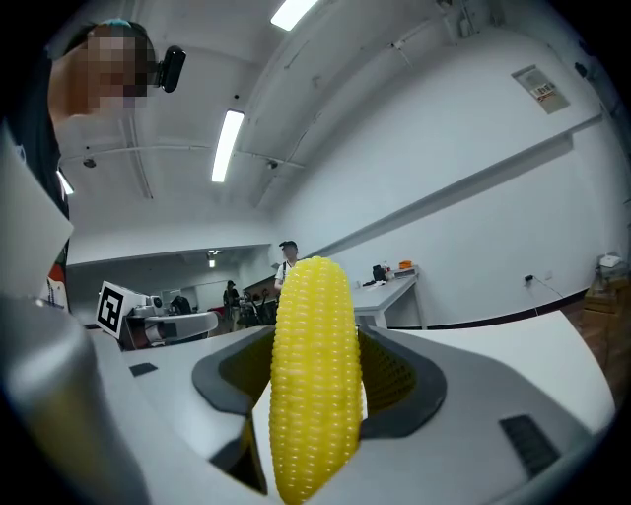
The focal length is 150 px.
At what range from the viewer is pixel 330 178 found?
226.1cm

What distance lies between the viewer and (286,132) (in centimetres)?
207.8

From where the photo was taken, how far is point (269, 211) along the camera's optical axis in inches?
156.81

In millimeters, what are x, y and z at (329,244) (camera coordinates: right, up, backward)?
(233, 115, -2456)

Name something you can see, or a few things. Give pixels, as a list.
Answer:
- knobbly yellow corn cob (314,376)

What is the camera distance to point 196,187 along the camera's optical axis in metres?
2.60

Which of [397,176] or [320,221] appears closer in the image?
[397,176]

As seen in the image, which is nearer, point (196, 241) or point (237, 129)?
point (237, 129)

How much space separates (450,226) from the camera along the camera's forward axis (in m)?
1.22

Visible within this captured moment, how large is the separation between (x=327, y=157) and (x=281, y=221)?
1.90 m

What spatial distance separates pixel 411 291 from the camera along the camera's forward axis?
5.207 ft

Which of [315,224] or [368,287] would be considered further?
[315,224]

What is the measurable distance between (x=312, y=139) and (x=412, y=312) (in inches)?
117.05

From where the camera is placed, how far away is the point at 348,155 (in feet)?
6.37

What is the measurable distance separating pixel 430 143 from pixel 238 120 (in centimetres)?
210.8

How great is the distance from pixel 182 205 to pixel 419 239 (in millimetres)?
4356

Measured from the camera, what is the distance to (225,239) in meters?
3.06

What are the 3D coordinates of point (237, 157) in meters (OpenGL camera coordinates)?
(-1.422, 1.697, -2.254)
